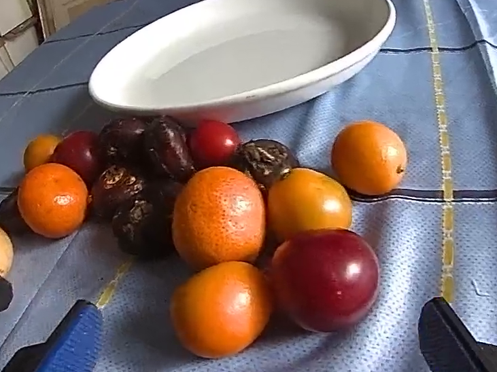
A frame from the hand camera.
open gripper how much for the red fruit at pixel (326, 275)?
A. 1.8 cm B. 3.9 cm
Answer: B
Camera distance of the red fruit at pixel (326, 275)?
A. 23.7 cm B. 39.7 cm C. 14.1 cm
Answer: C
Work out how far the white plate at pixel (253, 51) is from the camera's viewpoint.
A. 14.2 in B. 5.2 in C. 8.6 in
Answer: A
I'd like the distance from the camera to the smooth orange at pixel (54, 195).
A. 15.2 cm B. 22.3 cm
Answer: B
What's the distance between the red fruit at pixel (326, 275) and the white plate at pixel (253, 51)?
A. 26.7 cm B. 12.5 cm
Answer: A
